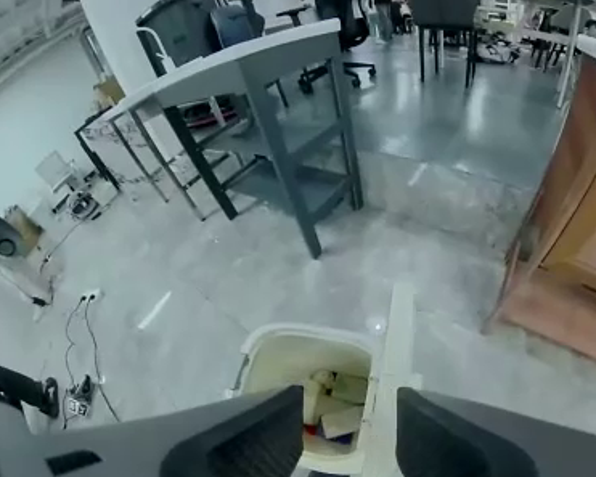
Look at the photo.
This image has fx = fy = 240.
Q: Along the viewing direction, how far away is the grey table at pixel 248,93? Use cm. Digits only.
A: 58.9
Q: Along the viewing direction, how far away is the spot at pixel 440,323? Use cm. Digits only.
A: 66.4
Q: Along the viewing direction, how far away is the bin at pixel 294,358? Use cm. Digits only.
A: 47.2
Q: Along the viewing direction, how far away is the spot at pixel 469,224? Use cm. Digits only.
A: 79.3
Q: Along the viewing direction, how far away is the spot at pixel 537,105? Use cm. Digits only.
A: 95.5
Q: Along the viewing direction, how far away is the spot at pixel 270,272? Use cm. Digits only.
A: 105.7
